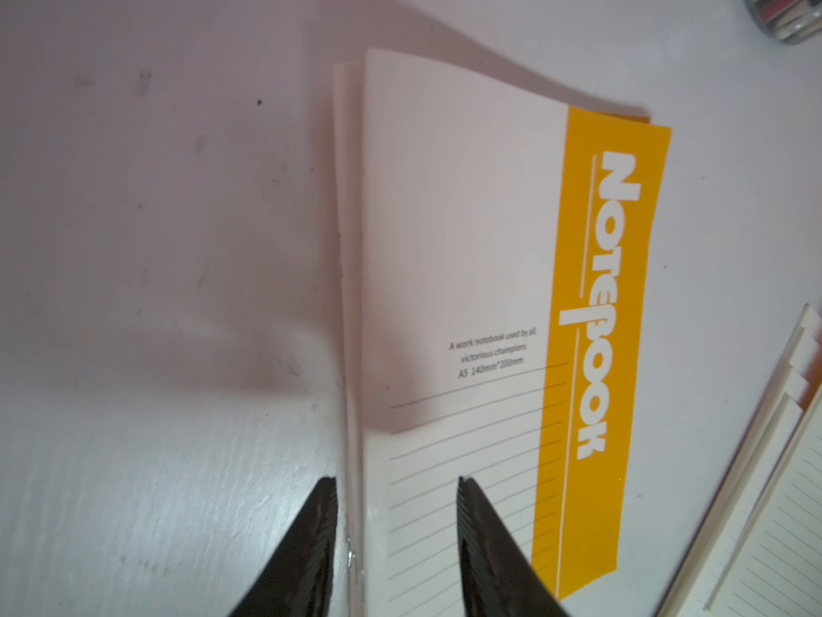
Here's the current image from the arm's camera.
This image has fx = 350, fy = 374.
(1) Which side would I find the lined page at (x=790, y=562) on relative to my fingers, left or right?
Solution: right
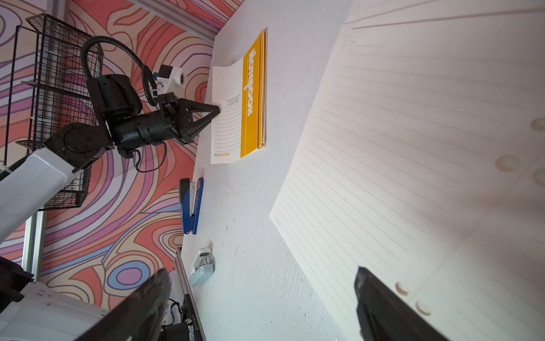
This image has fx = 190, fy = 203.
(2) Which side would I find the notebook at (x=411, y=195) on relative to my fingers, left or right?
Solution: right
